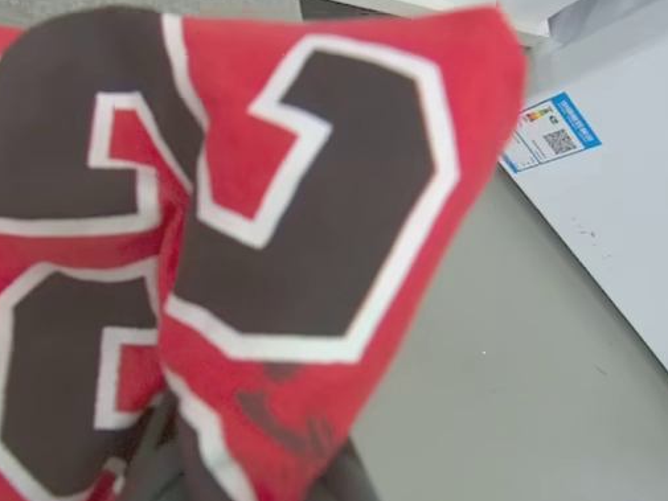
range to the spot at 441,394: 0.629 m
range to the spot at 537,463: 0.679 m
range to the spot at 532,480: 0.668 m
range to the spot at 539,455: 0.684 m
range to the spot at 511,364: 0.697 m
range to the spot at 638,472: 0.759 m
